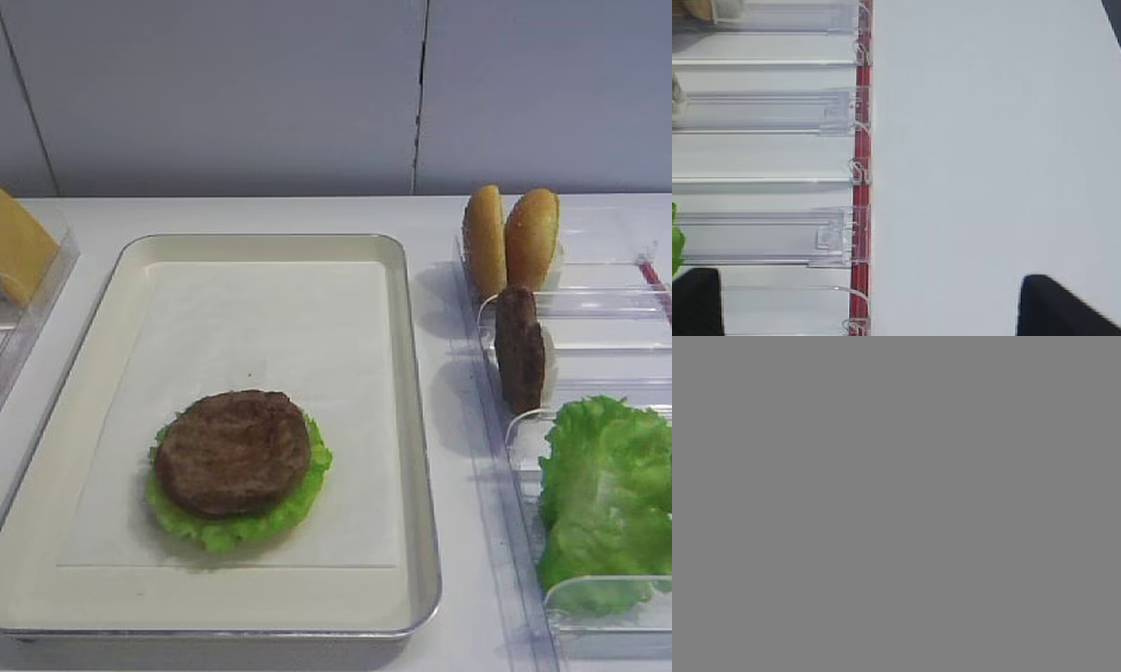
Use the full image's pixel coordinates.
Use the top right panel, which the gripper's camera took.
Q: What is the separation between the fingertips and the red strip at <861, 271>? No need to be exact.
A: 20 cm
